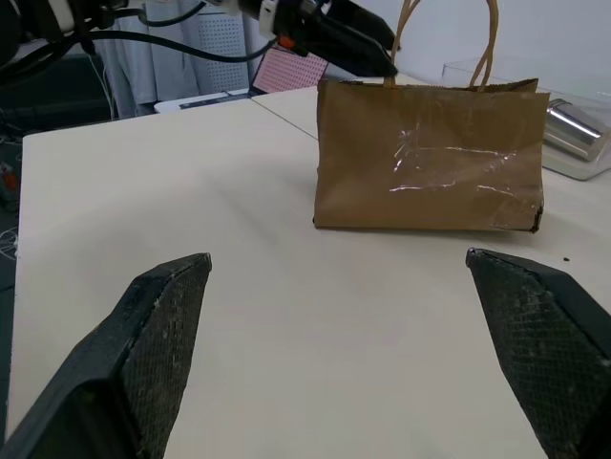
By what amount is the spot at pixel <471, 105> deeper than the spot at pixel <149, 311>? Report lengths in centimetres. about 26.8 cm
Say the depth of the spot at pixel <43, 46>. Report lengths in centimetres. about 26.7 cm
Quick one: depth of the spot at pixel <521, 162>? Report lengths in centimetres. about 34.3 cm
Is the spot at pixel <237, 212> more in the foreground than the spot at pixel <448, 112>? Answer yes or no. no
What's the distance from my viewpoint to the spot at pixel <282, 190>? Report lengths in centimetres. about 44.0 cm
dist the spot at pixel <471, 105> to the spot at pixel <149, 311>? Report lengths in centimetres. about 34.6 cm
